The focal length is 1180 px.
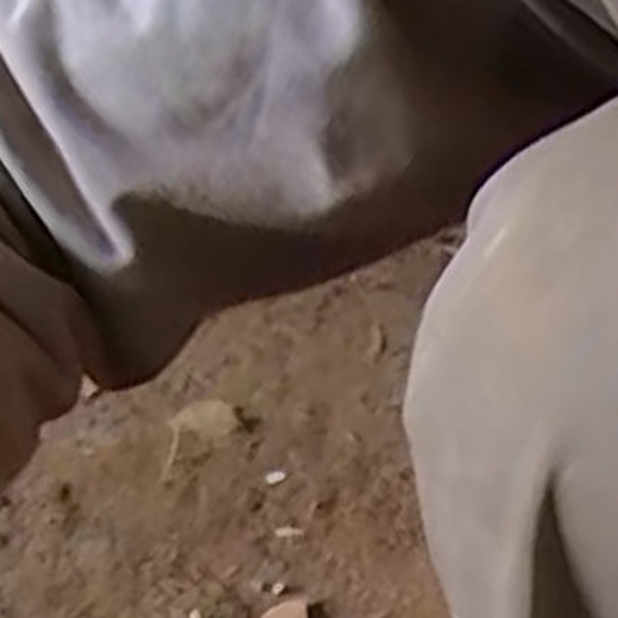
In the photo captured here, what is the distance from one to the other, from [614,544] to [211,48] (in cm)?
14.8

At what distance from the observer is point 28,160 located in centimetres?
31.3

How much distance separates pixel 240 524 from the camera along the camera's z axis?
39.13 inches

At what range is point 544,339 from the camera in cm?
22.9

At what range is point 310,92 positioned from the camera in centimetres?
29.1

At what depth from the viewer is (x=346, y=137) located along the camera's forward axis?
0.989ft

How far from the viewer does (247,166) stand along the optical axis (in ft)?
1.021

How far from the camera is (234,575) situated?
91.5 cm

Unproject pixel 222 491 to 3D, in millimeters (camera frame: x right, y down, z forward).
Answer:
(-77, 162, 1037)

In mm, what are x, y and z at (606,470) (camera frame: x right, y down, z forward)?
(54, 30, 219)

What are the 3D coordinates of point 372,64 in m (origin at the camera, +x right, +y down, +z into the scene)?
(0.015, -0.057, 0.285)

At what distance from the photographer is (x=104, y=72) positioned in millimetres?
297

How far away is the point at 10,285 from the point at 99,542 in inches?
25.71

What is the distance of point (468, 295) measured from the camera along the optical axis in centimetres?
25.2
